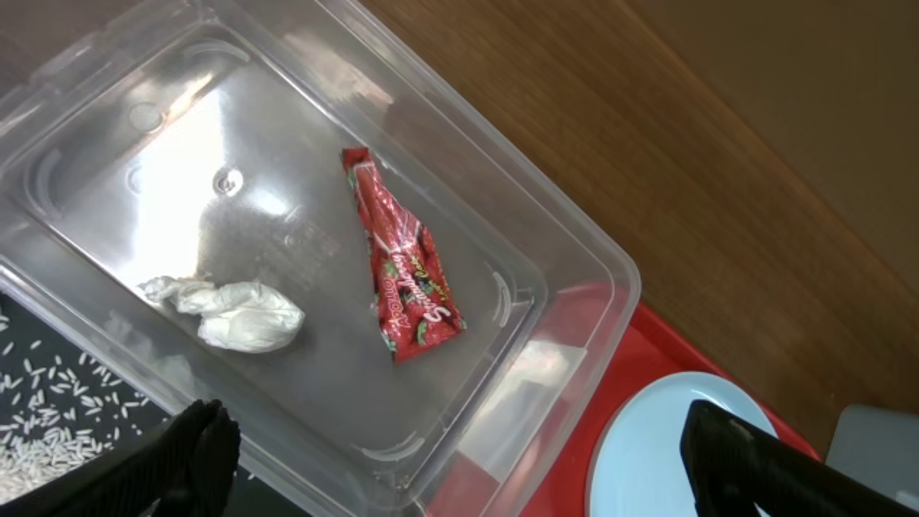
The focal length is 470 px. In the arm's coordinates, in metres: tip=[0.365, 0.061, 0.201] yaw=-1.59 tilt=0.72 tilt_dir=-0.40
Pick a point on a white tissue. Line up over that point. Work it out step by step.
White tissue: pixel (250, 316)
Spot straight below the gripper: (353, 378)
Gap right in the picture ≈ -0.060 m
Gap up in the picture ≈ 0.033 m
Picture right, in the arm's axes = (cos(yaw), sin(yaw)) = (cos(-1.59), sin(-1.59)) = (-0.019, -1.000)
Picture up, in the arm's axes = (-sin(yaw), cos(yaw)) = (1.000, -0.019)
Move = gap right × picture right + gap up × picture up = -0.060 × (-0.019, -1.000) + 0.033 × (1.000, -0.019) = (0.034, 0.059) m
New position = tip + move = (0.365, 0.061) + (0.034, 0.059) = (0.399, 0.120) m
Distance to move = √(0.034² + 0.059²) = 0.068 m
Lined up to begin with (within 0.02 m)? 0.068 ≥ 0.02, so no
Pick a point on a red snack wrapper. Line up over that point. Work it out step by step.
Red snack wrapper: pixel (420, 315)
Spot straight below the gripper: (353, 378)
Gap right in the picture ≈ 0.037 m
Gap up in the picture ≈ 0.040 m
Picture right, in the arm's axes = (cos(yaw), sin(yaw)) = (cos(-1.59), sin(-1.59)) = (-0.019, -1.000)
Picture up, in the arm's axes = (-sin(yaw), cos(yaw)) = (1.000, -0.019)
Move = gap right × picture right + gap up × picture up = 0.037 × (-0.019, -1.000) + 0.040 × (1.000, -0.019) = (0.039, -0.038) m
New position = tip + move = (0.365, 0.061) + (0.039, -0.038) = (0.404, 0.023) m
Distance to move = √(0.039² + (-0.038)²) = 0.054 m
Lined up to begin with (within 0.02 m)? 0.054 ≥ 0.02, so no
